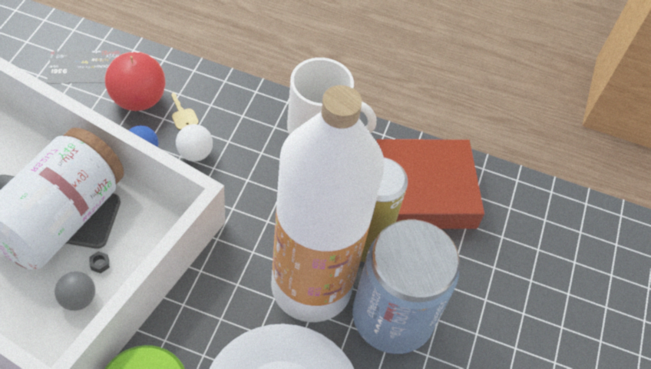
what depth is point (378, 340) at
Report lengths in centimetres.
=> Approx. 79 centimetres
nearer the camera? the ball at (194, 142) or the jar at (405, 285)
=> The jar
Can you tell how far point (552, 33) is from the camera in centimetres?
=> Approx. 223 centimetres
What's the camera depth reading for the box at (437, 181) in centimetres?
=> Approx. 89 centimetres
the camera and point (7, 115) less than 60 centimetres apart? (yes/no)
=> No
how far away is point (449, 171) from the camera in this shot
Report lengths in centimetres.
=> Approx. 90 centimetres
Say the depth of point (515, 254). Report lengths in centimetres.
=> Approx. 89 centimetres
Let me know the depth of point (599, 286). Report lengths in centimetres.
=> Approx. 88 centimetres
